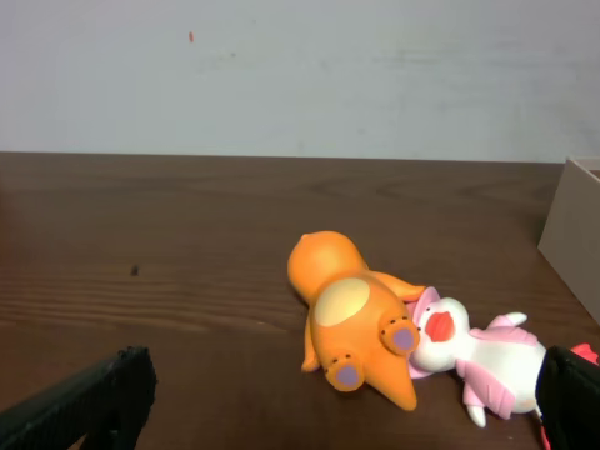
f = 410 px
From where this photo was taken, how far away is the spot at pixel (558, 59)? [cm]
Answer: 50.1 centimetres
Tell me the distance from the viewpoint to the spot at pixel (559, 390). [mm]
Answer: 79 millimetres
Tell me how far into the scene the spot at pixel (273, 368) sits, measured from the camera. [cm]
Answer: 29.7 centimetres
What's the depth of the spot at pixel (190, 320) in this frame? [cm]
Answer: 34.0 centimetres
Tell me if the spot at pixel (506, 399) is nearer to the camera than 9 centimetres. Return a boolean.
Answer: false
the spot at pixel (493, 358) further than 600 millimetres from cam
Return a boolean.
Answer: false
